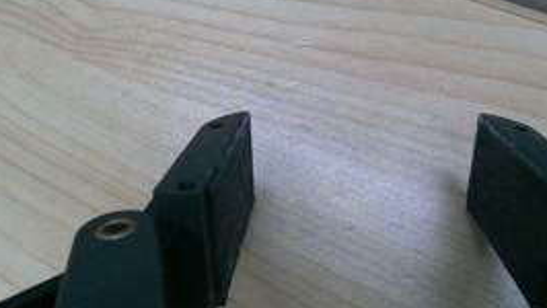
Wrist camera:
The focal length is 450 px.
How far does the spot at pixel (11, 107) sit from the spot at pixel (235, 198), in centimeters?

8.2

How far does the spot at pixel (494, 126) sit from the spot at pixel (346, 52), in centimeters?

5.7

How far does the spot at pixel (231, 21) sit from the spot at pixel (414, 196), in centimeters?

7.6

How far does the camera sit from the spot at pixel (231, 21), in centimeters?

13.7

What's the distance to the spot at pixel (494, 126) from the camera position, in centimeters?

8.1

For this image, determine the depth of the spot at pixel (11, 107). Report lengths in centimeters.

12.9

